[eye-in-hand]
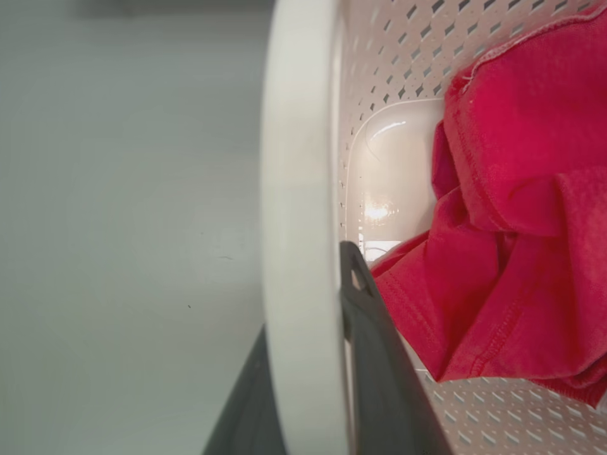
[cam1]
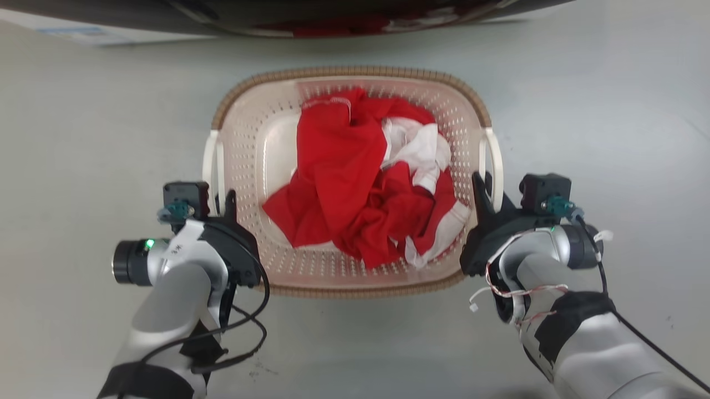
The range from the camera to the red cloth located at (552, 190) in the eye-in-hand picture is 130 mm.
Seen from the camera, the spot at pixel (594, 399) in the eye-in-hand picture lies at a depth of 137 mm.
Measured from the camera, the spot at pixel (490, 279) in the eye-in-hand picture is 148 mm away.
